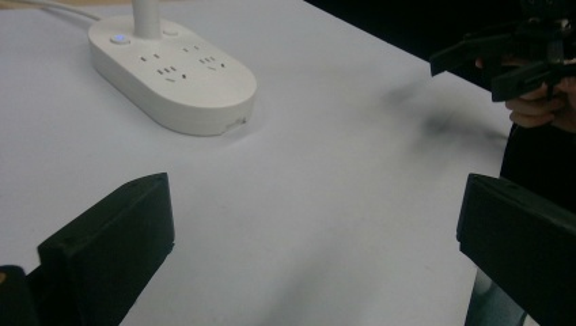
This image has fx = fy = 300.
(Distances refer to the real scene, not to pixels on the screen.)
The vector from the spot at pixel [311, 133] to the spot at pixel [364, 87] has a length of 15.2 centimetres.
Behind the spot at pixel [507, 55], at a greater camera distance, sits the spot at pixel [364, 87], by 9.1 centimetres.
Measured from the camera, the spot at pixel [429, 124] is 36.9 centimetres away.
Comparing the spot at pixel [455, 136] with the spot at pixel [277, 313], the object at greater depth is the spot at pixel [455, 136].
